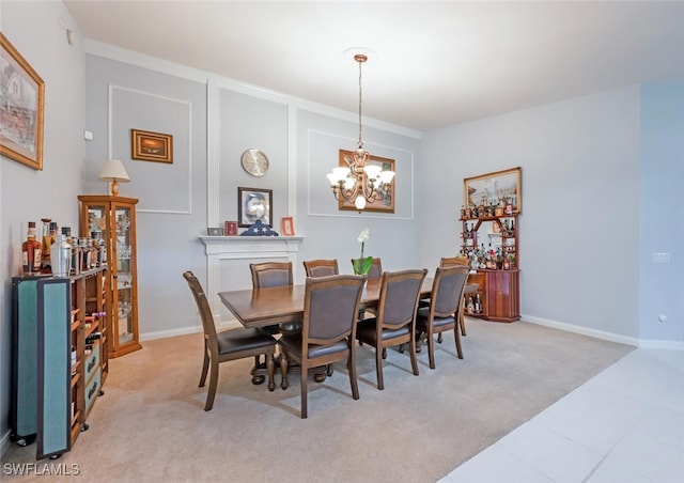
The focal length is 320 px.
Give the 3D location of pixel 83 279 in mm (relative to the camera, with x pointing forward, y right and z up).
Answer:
(2168, -1724, -253)

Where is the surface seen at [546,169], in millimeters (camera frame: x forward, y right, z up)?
(4648, 2931, 1033)

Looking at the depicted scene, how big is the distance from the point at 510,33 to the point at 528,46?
1.16 ft

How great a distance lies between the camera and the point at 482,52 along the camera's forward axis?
3.40 m

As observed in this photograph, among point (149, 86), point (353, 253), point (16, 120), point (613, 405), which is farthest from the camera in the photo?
point (353, 253)

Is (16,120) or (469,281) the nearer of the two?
(16,120)

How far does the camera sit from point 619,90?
4020 millimetres

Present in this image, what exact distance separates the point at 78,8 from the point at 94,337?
2.85 metres

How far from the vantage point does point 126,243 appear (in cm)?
341

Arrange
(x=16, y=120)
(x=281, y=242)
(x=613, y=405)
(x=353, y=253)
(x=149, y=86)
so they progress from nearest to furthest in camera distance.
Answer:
1. (x=16, y=120)
2. (x=613, y=405)
3. (x=149, y=86)
4. (x=281, y=242)
5. (x=353, y=253)

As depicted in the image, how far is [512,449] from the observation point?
6.31ft

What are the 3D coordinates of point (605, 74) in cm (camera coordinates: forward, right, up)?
(374, 303, 193)

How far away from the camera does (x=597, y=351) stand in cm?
361

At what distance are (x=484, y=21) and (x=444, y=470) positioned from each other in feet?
11.4

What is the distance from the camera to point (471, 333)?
4.17 m

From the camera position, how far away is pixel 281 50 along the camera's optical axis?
344cm

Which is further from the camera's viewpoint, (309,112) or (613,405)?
(309,112)

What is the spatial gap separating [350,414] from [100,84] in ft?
13.5

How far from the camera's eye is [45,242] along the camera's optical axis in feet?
6.91

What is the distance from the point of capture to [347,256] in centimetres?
539

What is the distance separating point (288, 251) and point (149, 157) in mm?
2059

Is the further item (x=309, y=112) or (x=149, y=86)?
(x=309, y=112)

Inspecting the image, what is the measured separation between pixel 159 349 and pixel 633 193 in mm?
5752
